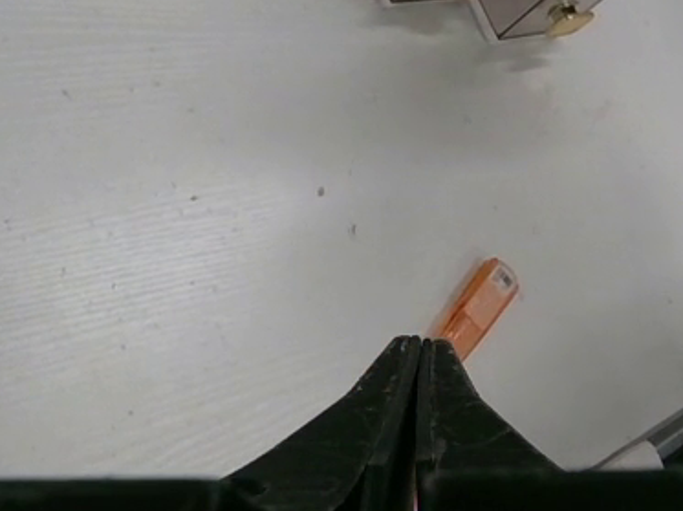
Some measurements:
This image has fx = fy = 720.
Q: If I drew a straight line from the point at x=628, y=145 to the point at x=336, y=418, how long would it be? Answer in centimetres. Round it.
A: 52 cm
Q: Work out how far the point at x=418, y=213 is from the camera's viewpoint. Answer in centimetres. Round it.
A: 43 cm
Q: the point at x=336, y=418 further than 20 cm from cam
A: no
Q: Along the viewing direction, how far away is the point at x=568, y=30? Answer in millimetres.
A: 510 mm
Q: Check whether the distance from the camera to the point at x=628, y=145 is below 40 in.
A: yes
